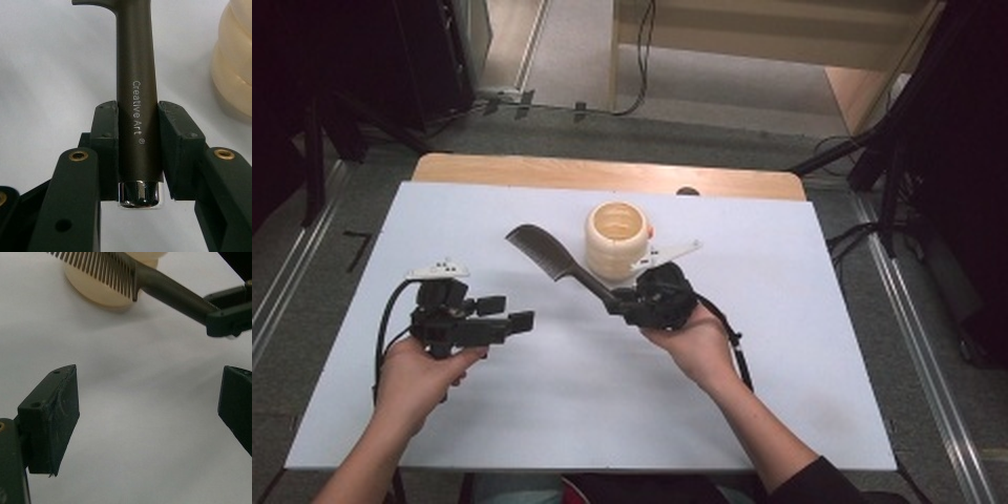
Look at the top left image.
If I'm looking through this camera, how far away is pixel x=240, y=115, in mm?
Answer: Looks like 185 millimeters.
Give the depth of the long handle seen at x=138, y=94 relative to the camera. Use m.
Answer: I'd say 0.089 meters.
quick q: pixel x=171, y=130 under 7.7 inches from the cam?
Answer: Yep.
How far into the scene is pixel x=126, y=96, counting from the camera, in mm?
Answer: The camera is 90 millimeters from pixel x=126, y=96.
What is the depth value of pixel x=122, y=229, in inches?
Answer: Somewhere near 6.3 inches.
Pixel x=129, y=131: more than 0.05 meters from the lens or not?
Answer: Yep.
